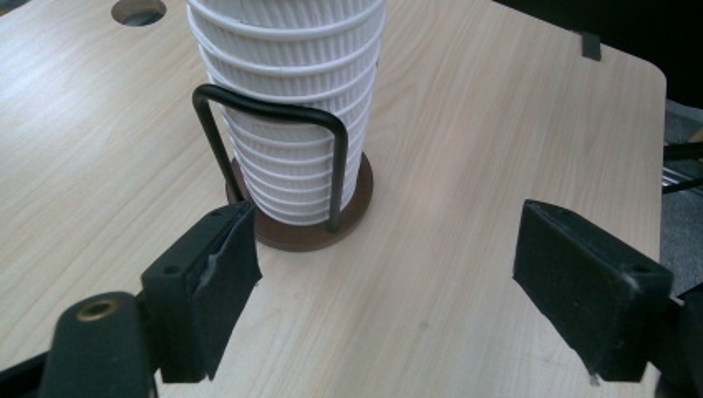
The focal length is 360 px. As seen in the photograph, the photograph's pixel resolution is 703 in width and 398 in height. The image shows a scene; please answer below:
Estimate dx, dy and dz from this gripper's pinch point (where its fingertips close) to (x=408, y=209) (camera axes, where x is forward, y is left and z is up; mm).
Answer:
(161, -34, -1)

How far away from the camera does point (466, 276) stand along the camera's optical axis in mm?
253

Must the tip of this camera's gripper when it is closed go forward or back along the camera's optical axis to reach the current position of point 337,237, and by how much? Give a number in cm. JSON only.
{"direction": "forward", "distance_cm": 13.3}

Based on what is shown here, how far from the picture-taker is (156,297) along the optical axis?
0.215 feet

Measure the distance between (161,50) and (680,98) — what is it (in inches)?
56.53

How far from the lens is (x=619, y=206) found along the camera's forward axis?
29.9cm

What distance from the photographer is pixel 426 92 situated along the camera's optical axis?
0.340 meters

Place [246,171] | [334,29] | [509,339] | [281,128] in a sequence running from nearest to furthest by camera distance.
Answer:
[334,29]
[281,128]
[246,171]
[509,339]

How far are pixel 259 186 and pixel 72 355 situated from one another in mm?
164

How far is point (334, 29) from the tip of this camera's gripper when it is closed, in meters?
0.065

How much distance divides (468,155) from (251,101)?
0.218 meters

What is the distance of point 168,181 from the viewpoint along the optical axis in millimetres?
265

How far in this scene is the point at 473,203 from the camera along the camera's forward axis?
28.4cm

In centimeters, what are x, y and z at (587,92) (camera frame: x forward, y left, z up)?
(36.7, -24.2, 11.0)

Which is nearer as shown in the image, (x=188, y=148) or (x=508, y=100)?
(x=188, y=148)

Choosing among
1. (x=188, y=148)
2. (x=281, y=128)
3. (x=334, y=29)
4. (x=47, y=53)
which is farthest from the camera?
(x=47, y=53)

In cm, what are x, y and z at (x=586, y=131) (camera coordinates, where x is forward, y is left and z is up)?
(33.8, -22.2, 6.4)

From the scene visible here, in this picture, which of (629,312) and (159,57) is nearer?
(629,312)

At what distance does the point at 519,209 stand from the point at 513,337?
0.101 m

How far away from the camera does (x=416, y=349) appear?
0.225 metres

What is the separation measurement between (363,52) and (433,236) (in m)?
0.163

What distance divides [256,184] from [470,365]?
0.173 meters

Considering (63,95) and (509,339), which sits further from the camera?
(63,95)

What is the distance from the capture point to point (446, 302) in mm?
242

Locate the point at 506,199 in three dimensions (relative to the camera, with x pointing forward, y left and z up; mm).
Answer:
(289, -124, 0)

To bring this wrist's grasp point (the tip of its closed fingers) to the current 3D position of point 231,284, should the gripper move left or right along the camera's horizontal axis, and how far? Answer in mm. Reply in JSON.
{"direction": "left", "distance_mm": 37}

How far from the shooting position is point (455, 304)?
0.242 meters
